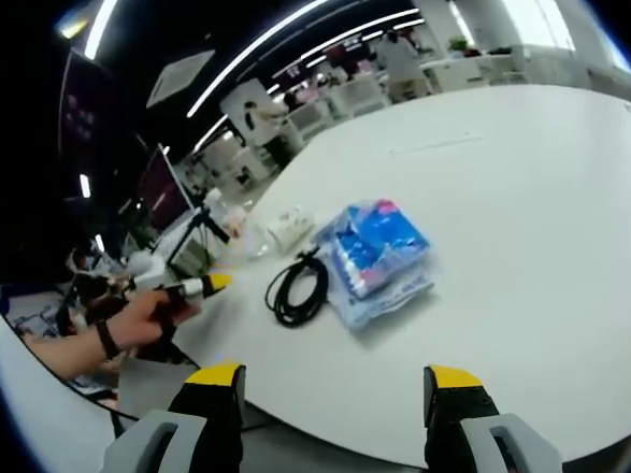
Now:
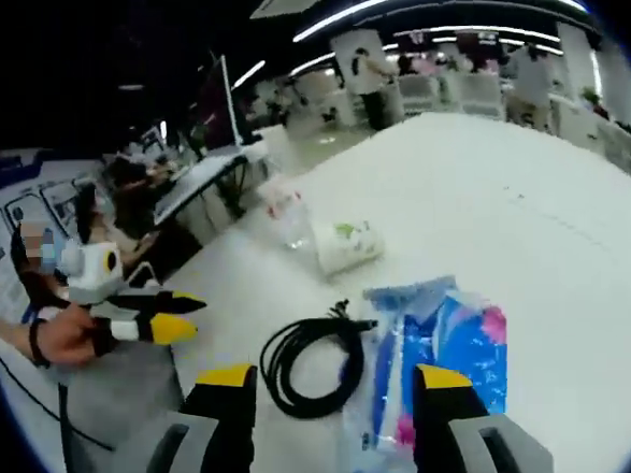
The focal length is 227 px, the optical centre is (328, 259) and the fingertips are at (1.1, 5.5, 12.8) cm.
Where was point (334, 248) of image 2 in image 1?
[283, 228]
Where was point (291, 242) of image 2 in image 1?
[257, 251]
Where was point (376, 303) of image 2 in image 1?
[319, 241]
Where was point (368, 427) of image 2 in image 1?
[348, 295]
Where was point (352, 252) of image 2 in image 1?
[294, 226]
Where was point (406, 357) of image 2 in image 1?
[348, 250]
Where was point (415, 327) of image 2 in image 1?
[344, 236]
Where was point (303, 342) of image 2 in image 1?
[290, 280]
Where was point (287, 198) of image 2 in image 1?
[243, 219]
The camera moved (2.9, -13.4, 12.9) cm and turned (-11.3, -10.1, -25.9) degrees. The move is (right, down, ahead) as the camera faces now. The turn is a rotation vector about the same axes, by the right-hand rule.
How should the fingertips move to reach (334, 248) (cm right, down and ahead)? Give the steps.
Same point in image 1: (283, 228)
Lens distortion: small
Without the rotation = (283, 228) rotated by (11.3, 10.1, 25.9) degrees = (350, 174)
Parallax in y = 174 - 248 = -74 px
Pixels from centre = 174 - 259 = -85 px
Depth = (focal length * move down - pixels from centre * move ahead) / parallax = (227 * (-13.4) - (-85) * 12.9) / (-74) = (-3041.8 - (-1096.5)) / (-74) = -1945.3 / (-74) = 26.3 cm
Right of the camera = (x - centre x) * depth / focal length = (334 - 328) * 26.3 / 227 = 0.7 cm
Down from the camera = (y - centre y) * depth / focal length = (248 - 259) * 26.3 / 227 = -1.3 cm
Offset = (right, down, depth) - fingertips = (0.7, -1.3, 26.3) - (1.1, 5.5, 12.8) = (-0.4, -6.8, 13.5) cm
Between the fingers? no
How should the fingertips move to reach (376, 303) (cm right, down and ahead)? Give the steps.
Same point in image 1: (319, 241)
Lens distortion: small
Without the rotation = (319, 241) rotated by (11.3, 10.1, 25.9) degrees = (378, 203)
Parallax in y = 203 - 303 = -100 px
Pixels from centre = 203 - 259 = -56 px
Depth = (focal length * move down - pixels from centre * move ahead) / parallax = (227 * (-13.4) - (-56) * 12.9) / (-100) = (-3041.8 - (-722.4)) / (-100) = -2319.4 / (-100) = 23.2 cm
Right of the camera: about 5.1 cm
Down from the camera: about 4.7 cm
Offset = (right, down, depth) - fingertips = (5.1, 4.7, 23.2) - (1.1, 5.5, 12.8) = (4.0, -0.8, 10.4) cm
Between the fingers? no
